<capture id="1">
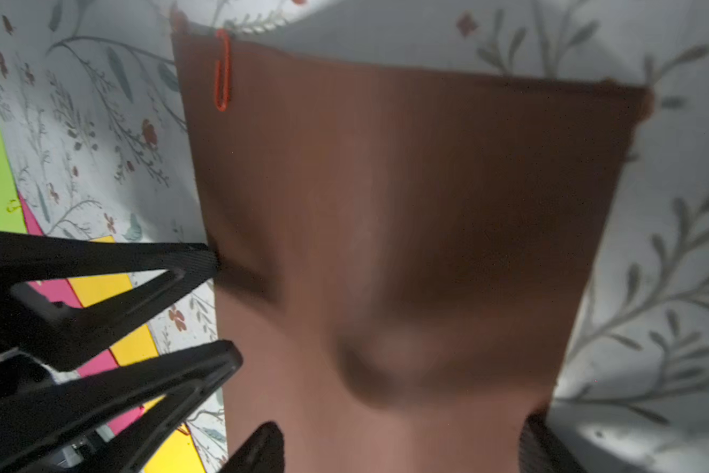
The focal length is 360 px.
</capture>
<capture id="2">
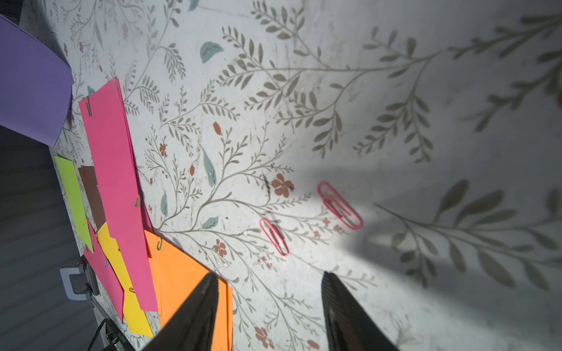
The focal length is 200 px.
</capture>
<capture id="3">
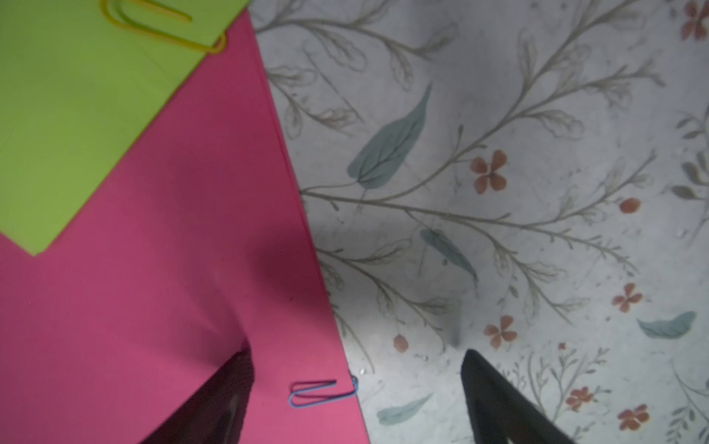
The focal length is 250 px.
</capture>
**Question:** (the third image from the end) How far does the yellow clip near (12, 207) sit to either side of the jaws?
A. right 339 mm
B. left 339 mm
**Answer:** B. left 339 mm

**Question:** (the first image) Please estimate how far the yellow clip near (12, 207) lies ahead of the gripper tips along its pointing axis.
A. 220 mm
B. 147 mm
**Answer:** A. 220 mm

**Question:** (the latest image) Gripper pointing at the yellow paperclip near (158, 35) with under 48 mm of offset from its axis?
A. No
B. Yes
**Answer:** A. No

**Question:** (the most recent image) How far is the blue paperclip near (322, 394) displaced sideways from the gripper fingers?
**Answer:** Left 13 mm

